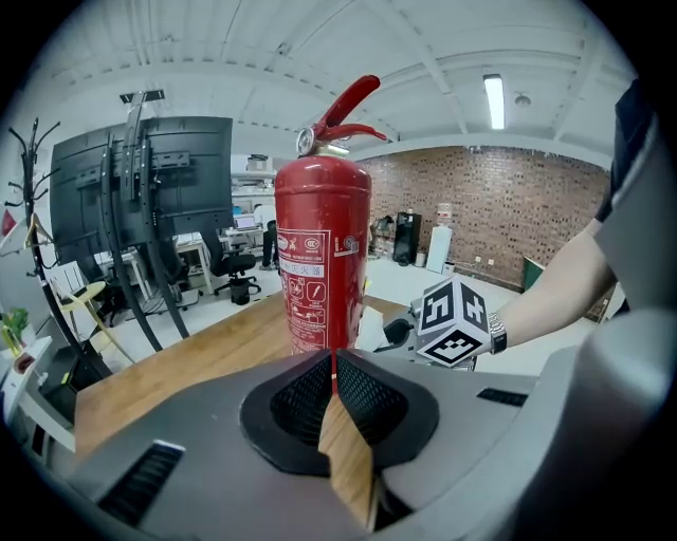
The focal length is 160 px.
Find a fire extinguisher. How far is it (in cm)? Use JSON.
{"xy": [323, 192], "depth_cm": 15.0}
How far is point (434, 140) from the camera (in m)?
2.386
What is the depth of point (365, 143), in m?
3.303
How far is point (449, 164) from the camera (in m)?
2.361
